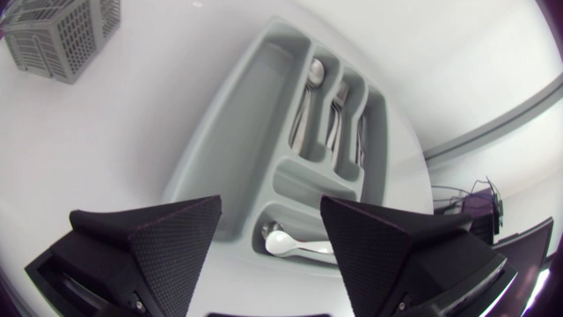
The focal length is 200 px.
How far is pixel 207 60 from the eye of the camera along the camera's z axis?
0.888ft

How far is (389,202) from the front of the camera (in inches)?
13.67

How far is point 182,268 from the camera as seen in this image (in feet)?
0.212

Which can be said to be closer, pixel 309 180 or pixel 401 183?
pixel 309 180

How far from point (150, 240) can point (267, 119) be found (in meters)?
0.240

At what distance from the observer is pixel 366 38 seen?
510 mm

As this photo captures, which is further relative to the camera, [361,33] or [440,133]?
[440,133]

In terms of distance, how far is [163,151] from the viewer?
0.202 meters

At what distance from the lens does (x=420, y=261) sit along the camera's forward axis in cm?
3.7

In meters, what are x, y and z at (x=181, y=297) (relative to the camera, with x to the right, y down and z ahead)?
(-0.039, 0.063, 0.060)

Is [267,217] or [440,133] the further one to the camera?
[440,133]

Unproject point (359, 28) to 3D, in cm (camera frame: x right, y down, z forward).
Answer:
(26.2, -36.6, 49.2)

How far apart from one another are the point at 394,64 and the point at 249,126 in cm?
57.5

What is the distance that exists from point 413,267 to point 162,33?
377 millimetres

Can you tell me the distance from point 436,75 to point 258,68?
0.626m

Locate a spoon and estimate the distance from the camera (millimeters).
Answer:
[295,245], 216 millimeters

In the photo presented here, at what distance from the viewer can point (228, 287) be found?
0.180 metres

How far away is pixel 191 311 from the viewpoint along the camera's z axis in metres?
0.150
